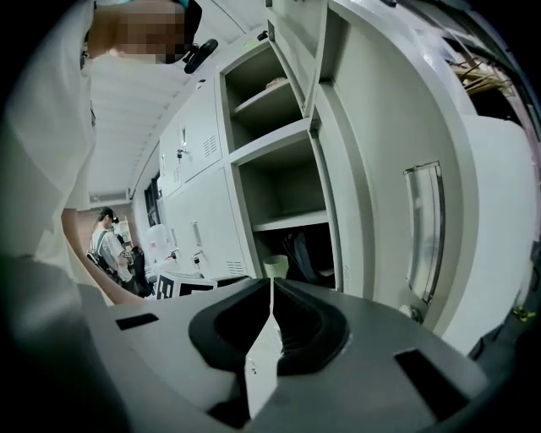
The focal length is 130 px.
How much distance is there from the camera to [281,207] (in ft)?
2.339

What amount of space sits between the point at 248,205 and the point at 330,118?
0.339 meters

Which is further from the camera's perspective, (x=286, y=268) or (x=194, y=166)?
(x=194, y=166)

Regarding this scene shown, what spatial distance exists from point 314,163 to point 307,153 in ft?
0.607

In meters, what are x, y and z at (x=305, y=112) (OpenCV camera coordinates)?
(0.077, -0.235, 0.234)

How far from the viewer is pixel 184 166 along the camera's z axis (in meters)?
0.483

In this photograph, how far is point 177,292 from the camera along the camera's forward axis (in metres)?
0.133

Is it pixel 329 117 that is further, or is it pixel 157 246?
pixel 157 246

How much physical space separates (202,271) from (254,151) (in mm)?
550

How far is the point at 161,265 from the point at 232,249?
1545 mm

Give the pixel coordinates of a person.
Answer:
(107, 245)

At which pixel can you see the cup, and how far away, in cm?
(275, 266), 36.6 cm

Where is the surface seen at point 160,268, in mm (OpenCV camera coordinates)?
(-1357, 630, 1210)

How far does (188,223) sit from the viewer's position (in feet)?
1.716

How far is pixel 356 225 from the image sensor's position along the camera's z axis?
0.148m

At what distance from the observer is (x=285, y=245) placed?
0.389 m

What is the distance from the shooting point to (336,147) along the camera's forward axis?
0.153m

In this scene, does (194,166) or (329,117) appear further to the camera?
(194,166)

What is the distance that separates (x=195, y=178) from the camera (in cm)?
45.3
